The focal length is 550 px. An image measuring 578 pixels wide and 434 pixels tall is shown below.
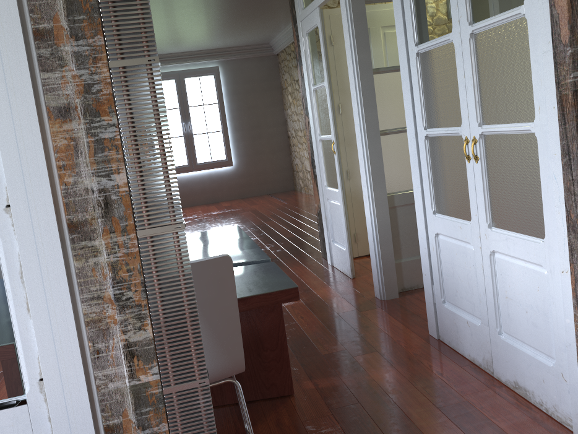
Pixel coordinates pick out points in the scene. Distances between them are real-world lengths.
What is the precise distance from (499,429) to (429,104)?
5.01 ft

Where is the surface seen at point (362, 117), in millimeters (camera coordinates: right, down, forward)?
(503, -678, 3704)

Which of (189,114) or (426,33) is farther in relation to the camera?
(189,114)

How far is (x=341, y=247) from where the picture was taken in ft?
15.4

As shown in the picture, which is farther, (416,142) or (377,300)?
(377,300)

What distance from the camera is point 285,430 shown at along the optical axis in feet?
7.95

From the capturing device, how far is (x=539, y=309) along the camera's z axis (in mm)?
2228

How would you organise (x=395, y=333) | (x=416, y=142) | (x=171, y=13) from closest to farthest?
(x=416, y=142) < (x=395, y=333) < (x=171, y=13)

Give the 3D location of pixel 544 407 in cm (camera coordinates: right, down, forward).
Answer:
(104, 77, 229)

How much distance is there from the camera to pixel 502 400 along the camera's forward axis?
2.44m

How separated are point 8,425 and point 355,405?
5.25ft

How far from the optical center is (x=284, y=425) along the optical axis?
2462mm

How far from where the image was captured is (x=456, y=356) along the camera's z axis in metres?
2.90

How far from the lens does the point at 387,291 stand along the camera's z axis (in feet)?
12.8

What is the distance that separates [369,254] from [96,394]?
401 centimetres

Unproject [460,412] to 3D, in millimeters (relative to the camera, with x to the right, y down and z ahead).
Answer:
(730, 827, 2389)

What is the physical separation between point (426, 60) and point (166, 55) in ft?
27.9

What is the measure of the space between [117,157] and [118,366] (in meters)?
0.51

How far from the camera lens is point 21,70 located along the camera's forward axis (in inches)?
48.3

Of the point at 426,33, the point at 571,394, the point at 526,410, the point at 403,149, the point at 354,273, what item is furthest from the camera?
the point at 354,273

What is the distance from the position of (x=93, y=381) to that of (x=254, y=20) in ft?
25.6

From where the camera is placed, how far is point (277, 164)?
1125 centimetres

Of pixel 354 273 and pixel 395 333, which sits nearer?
pixel 395 333
